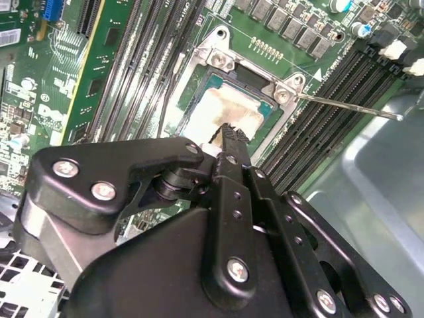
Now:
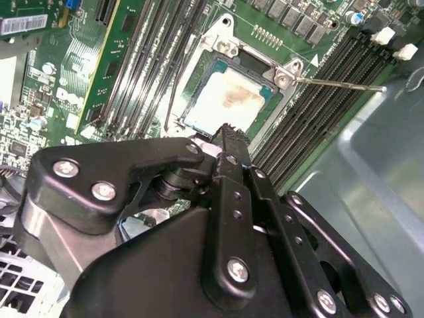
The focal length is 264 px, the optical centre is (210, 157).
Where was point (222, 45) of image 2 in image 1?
[217, 59]
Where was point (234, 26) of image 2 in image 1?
[230, 38]
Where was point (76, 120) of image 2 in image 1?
[60, 137]
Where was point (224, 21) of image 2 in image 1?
[219, 33]
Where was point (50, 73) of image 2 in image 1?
[30, 89]
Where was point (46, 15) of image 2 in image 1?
[18, 29]
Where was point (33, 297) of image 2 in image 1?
out of view
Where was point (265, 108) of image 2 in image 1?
[264, 126]
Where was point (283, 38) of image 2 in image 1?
[284, 51]
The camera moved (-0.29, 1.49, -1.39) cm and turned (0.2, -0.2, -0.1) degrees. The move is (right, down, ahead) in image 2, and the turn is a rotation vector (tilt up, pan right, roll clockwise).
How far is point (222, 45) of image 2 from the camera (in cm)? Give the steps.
In image 1: (217, 59)
Lens distortion: small
Corrected for the turn = (217, 59) rotated by (-0.2, 0.2, 0.1) degrees = (218, 60)
Shift in y = 60 − 45 = 15 px
Pixels from centre = 60 − 157 = -97 px
Depth = (focal length × move down − pixels from centre × move ahead) ÷ shift = (264 × 1.49 − (-97) × (-1.39)) ÷ 15 = (393.36 − 134.83) ÷ 15 = 258.53 ÷ 15 = 17.2 cm
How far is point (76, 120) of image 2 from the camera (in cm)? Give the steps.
In image 1: (60, 137)
Lens distortion: small
Corrected for the turn = (60, 137) rotated by (-0.2, 0.2, 0.1) degrees = (61, 138)
Shift in y = 138 − 120 = 18 px
Pixels from centre = 138 − 157 = -19 px
Depth = (focal length × move down − pixels from centre × move ahead) ÷ shift = (264 × 1.49 − (-19) × (-1.39)) ÷ 18 = (393.36 − 26.41) ÷ 18 = 366.95 ÷ 18 = 20.4 cm
